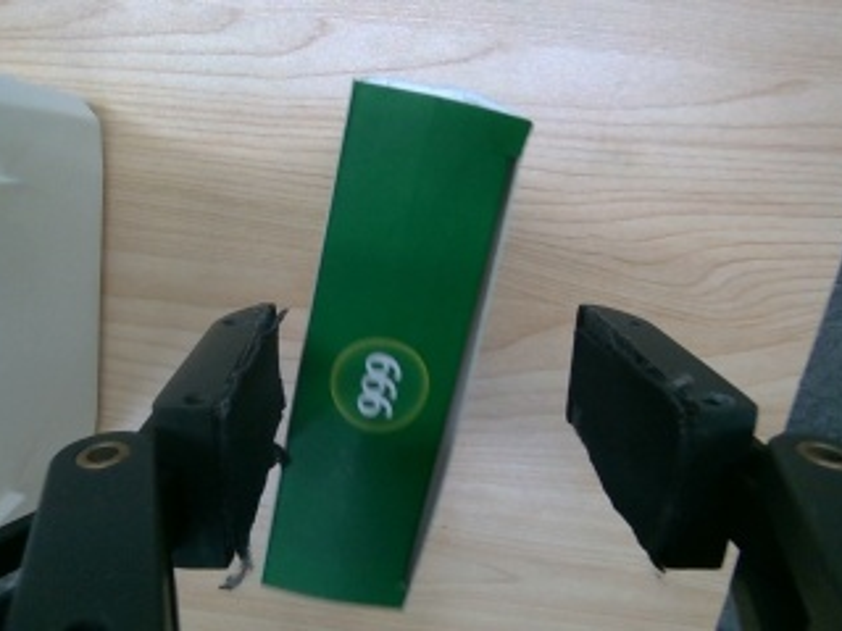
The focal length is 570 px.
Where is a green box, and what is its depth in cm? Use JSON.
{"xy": [432, 145], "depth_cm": 11.4}
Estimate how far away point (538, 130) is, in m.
0.22
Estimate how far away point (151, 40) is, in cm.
21.3
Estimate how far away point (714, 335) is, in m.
0.24
